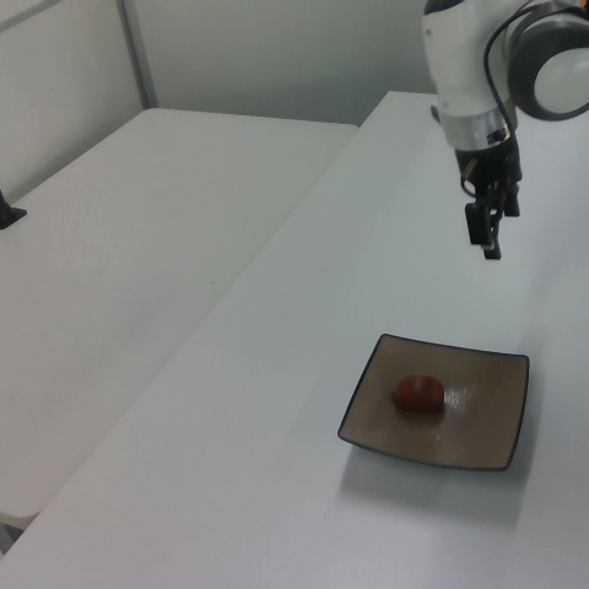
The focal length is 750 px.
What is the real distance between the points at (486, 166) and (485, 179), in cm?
2.0
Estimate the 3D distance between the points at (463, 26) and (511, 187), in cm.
26.3
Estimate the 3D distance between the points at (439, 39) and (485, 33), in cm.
4.9
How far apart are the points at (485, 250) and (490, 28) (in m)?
0.293
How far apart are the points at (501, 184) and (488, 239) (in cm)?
8.0
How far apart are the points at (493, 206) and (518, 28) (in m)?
0.240
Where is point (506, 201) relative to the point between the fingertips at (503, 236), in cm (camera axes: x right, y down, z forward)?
0.6, -4.9, 1.2
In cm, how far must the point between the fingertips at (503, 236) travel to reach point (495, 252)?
5.5
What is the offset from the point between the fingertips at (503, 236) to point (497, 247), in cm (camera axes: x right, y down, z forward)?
-1.8, 1.8, -4.9
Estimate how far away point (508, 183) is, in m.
0.975
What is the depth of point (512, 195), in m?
1.033
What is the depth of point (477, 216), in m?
0.933
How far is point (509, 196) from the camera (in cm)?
103.6
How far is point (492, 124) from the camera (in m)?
0.871
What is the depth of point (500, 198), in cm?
95.7
